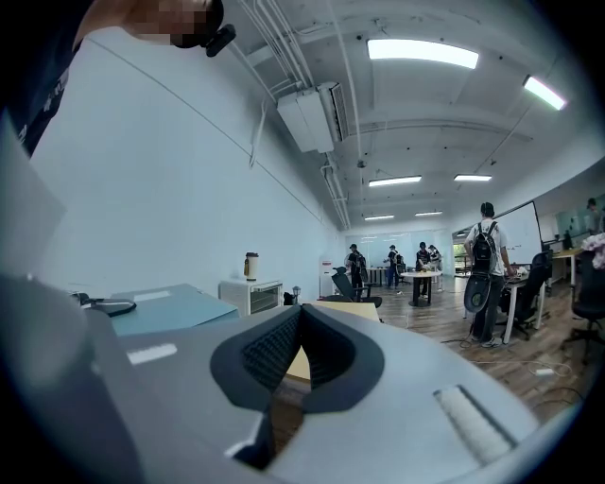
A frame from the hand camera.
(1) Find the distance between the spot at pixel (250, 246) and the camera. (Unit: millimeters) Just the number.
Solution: 1297
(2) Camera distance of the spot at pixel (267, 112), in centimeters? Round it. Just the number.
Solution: 154
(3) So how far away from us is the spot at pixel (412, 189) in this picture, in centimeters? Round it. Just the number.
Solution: 404
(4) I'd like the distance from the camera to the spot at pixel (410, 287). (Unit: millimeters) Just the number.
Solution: 4299
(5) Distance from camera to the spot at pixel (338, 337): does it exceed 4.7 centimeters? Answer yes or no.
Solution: Yes.
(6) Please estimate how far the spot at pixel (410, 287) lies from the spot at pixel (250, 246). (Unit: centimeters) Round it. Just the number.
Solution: 556
